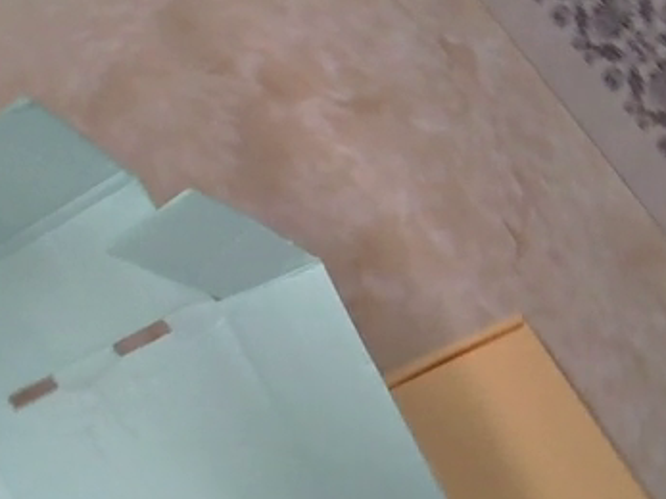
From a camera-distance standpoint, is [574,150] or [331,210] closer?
[331,210]

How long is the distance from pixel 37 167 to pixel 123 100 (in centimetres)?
26.4

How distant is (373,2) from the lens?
56.9cm

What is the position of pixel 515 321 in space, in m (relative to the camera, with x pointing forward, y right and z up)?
(0.400, 0.094, -0.038)

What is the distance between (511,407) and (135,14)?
0.334 meters

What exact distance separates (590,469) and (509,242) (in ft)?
0.535

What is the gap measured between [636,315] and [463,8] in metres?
0.265

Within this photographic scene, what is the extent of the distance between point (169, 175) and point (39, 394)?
217 mm

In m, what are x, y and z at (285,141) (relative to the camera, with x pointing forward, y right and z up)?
(0.472, -0.030, 0.066)

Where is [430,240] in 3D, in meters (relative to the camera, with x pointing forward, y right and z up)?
(0.466, 0.058, 0.004)

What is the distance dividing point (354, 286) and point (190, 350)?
213mm

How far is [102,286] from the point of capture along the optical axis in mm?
222

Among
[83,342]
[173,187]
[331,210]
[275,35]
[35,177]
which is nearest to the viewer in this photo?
[35,177]

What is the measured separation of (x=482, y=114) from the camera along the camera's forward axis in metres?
0.543

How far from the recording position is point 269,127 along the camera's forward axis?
1.554 ft

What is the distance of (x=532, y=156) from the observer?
53.6 cm

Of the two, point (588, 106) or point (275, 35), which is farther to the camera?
point (588, 106)

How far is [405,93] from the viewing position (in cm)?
52.9

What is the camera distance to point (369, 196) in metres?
0.470

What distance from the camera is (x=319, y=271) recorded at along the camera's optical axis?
0.200m

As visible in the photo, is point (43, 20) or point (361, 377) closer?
point (361, 377)

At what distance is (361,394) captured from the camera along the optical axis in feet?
0.671

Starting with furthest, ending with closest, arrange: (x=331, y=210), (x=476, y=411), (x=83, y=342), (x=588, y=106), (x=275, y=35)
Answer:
(x=588, y=106)
(x=275, y=35)
(x=331, y=210)
(x=476, y=411)
(x=83, y=342)
